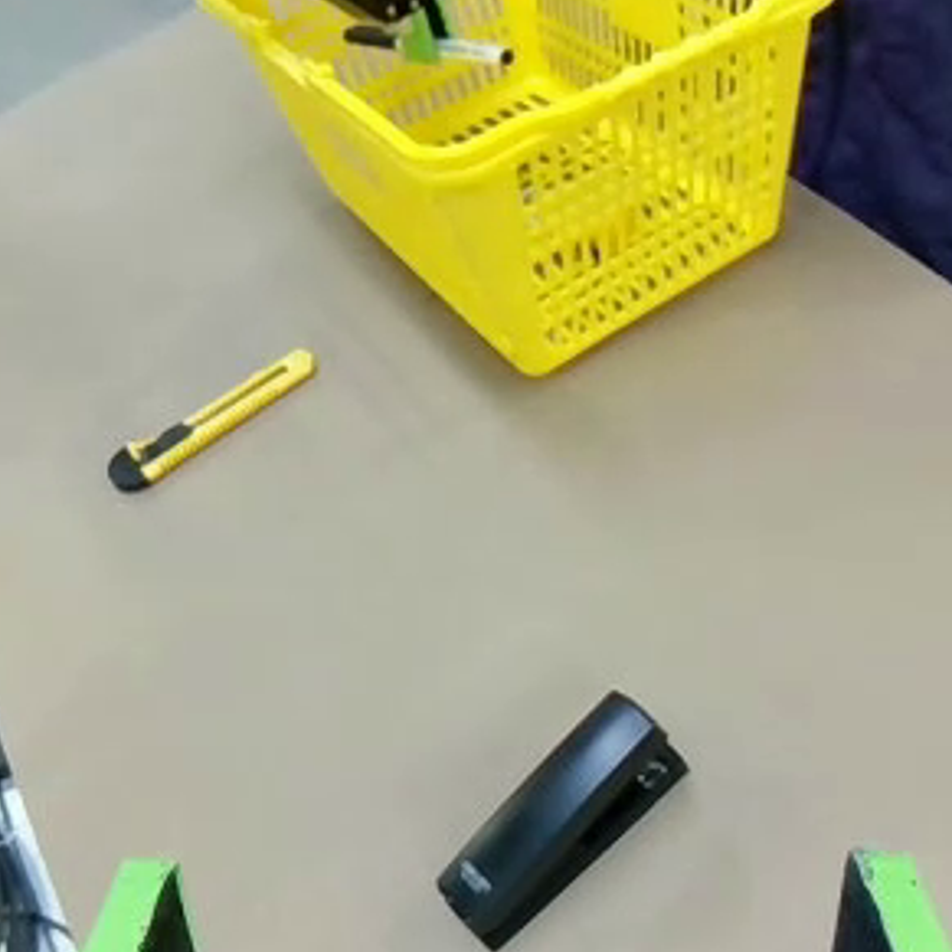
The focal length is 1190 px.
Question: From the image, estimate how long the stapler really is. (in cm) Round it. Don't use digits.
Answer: Eleven centimetres

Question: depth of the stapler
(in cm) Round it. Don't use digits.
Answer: Forty-seven centimetres

